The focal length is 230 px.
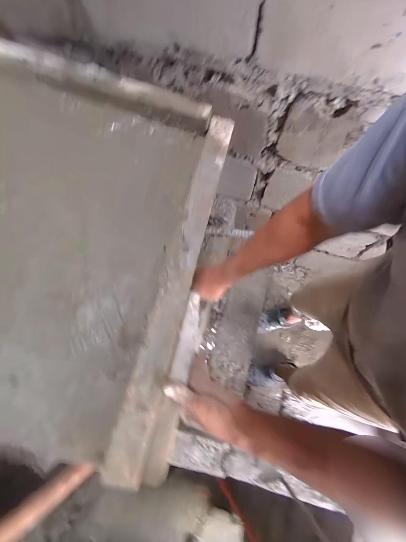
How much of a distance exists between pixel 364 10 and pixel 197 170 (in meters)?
0.377

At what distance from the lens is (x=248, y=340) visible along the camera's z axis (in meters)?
1.017

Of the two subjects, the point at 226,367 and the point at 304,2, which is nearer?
the point at 304,2

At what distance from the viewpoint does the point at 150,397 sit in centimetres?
34.8

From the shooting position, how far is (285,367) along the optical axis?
108.1cm

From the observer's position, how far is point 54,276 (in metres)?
0.429

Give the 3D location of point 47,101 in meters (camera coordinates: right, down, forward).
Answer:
(-0.346, -0.375, 0.553)

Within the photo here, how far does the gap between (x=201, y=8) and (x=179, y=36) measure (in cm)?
7.3

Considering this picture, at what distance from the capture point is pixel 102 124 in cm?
56.8

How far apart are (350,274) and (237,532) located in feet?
7.767

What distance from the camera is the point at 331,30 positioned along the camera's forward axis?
456 mm

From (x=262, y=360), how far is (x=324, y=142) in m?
0.924

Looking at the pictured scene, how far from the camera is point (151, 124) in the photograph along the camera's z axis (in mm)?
572

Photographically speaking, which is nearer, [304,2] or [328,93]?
[304,2]

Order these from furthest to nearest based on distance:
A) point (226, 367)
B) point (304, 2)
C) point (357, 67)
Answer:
point (226, 367), point (357, 67), point (304, 2)

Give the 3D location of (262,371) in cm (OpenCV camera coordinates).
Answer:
(29.1, 49.5, 110.3)

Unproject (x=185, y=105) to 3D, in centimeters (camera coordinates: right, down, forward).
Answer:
(-3.7, -35.3, 53.0)

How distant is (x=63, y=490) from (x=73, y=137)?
81.5cm

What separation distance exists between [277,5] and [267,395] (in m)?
1.301

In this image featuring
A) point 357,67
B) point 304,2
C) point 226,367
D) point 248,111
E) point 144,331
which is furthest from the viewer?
point 226,367

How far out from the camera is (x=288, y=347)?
4.604ft

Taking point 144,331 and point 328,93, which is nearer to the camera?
point 144,331

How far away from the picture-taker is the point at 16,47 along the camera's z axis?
1.781 feet
